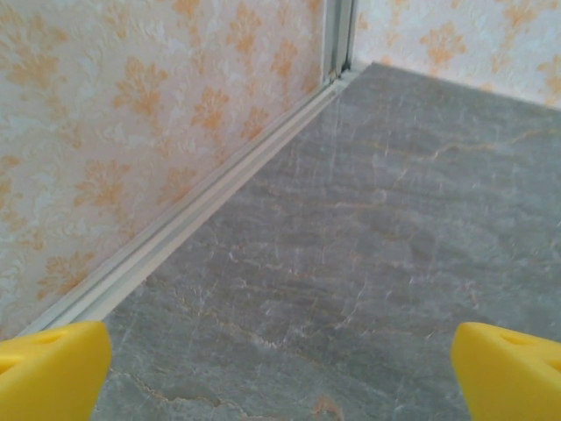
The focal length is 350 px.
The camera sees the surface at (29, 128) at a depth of 24.5 cm.
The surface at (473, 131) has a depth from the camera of 38.9 cm.
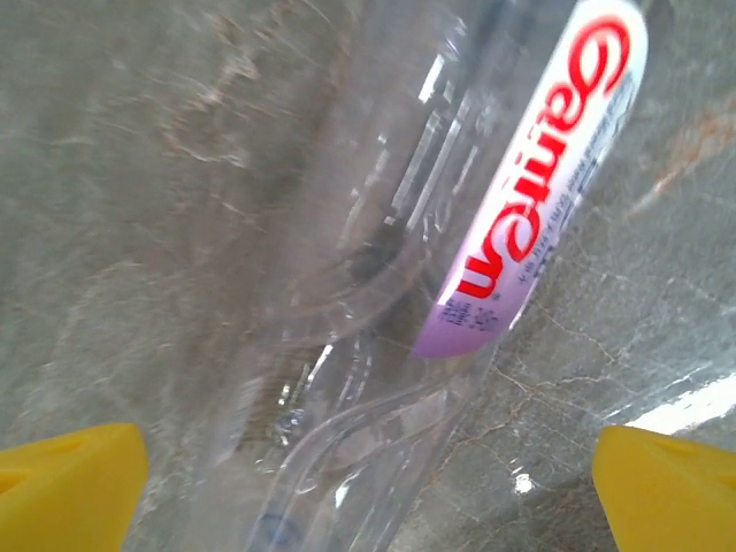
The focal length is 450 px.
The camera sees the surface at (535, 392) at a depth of 13.3 cm.
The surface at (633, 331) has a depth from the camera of 12.5 cm.
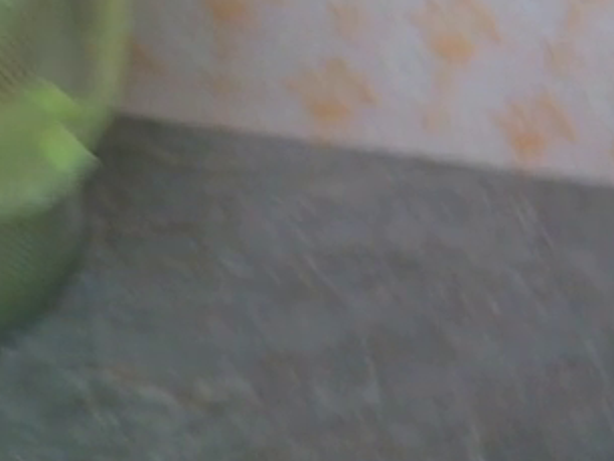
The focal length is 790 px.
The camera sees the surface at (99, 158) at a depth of 50.1 cm.
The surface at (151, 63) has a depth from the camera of 51.8 cm.
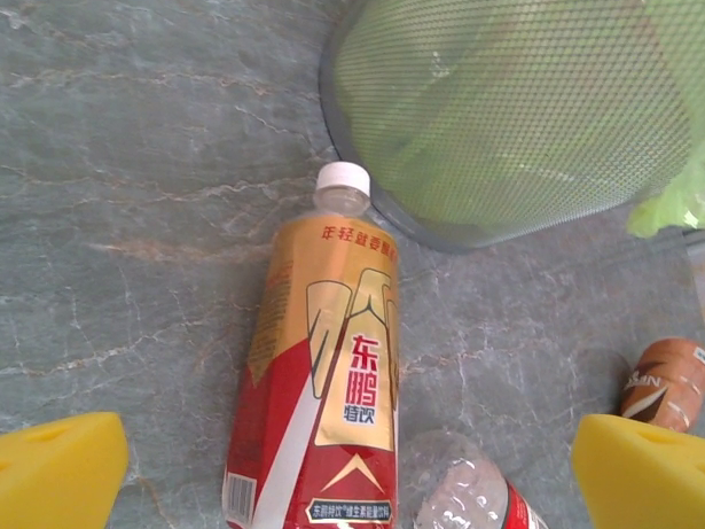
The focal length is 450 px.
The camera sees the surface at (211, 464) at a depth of 20.5 cm.
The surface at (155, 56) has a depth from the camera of 24.8 cm.
